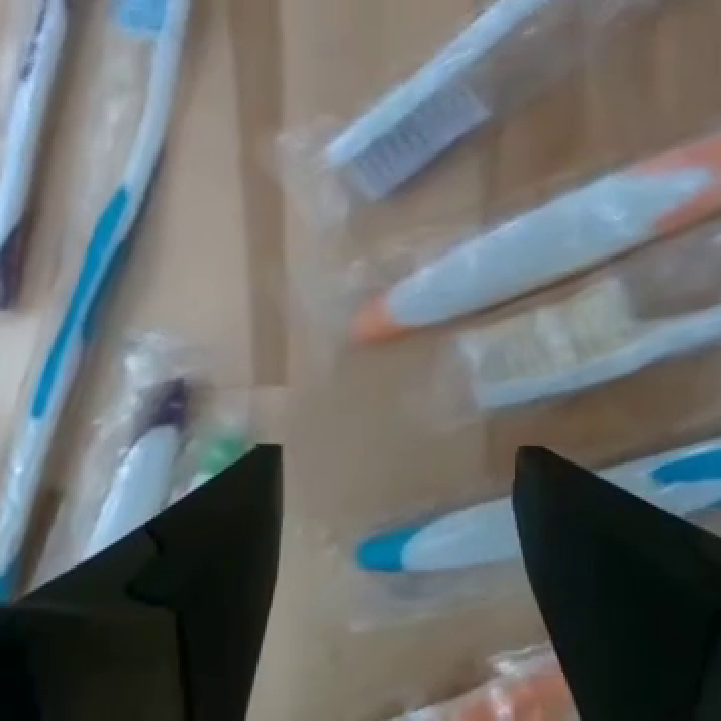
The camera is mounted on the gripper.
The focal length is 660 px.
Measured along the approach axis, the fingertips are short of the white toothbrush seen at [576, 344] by 0.7 inches.
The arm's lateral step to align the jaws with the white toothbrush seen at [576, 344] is 1.3 inches right.
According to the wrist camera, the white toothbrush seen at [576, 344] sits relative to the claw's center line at 0.6 inches up.
